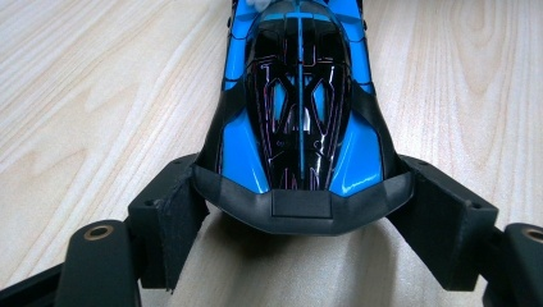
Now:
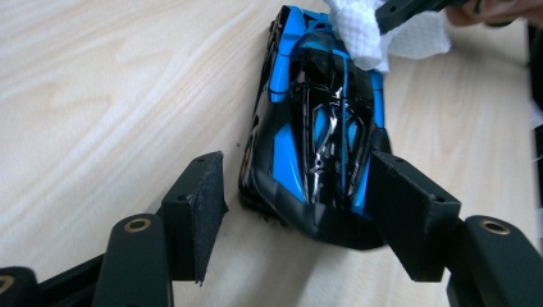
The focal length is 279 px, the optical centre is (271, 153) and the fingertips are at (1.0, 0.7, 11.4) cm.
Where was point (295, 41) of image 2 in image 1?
[253, 20]
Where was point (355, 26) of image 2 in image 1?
out of view
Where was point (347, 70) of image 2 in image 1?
[302, 31]
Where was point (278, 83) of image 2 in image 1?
[233, 70]
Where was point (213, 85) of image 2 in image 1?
[183, 104]
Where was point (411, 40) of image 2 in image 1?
out of view
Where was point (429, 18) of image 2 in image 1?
out of view
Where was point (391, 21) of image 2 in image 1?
out of view
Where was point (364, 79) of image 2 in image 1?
[330, 34]
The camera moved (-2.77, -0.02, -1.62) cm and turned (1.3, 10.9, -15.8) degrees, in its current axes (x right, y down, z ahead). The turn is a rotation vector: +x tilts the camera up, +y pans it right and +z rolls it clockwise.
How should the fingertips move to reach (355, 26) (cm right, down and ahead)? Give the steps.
Match in image 1: out of view, so can't triangulate
Depth ≈ 12.6 cm
Right of the camera = (x - centre x) × depth / focal length = (355 - 271) × 12.6 / 279 = 3.8 cm
Down from the camera = (y - centre y) × depth / focal length = (26 - 153) × 12.6 / 279 = -5.7 cm
From the fingertips = (right, down, depth) - fingertips = (3.8, -5.7, 12.6) - (1.0, 0.7, 11.4) = (2.8, -6.4, 1.2) cm
Would the fingertips close on that exact spot? no
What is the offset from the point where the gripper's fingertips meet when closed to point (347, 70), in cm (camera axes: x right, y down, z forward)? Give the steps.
Match in image 1: (302, 31)
Lens distortion: small
With the camera's turn undone = (302, 31) rotated by (-1.3, -10.9, 15.8) degrees = (280, 46)
Parallax in x = 280 - 347 = -67 px
Pixels from centre = 280 - 271 = 9 px
Depth = (focal length × move right - pixels from centre × move ahead) / parallax = (279 × (-2.77) - 9 × (-1.62)) / (-67) = (-772.83 - (-14.58)) / (-67) = -758.25 / (-67) = 11.3 cm
Right of the camera = (x - centre x) × depth / focal length = (347 - 271) × 11.3 / 279 = 3.1 cm
Down from the camera = (y - centre y) × depth / focal length = (70 - 153) × 11.3 / 279 = -3.4 cm
From the fingertips = (right, down, depth) - fingertips = (3.1, -3.4, 11.3) - (1.0, 0.7, 11.4) = (2.1, -4.1, -0.1) cm
Would the fingertips close on that exact spot? no
